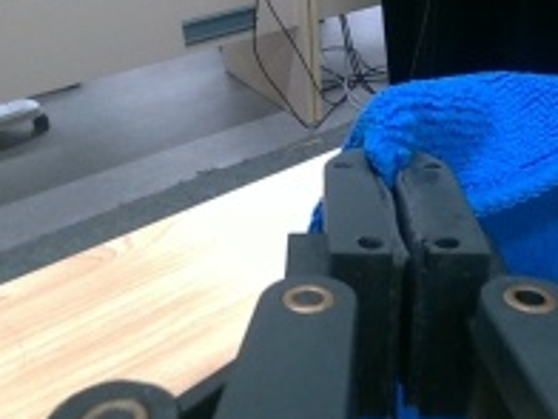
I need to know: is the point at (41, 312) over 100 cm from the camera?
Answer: No.
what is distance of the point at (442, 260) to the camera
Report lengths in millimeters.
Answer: 75 mm.
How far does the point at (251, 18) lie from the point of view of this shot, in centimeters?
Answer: 166.4 cm.
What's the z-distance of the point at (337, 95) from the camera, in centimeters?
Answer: 203.7 cm.
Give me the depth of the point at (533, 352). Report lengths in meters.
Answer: 0.060 m.
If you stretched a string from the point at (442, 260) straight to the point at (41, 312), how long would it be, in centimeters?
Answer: 42.1 cm.
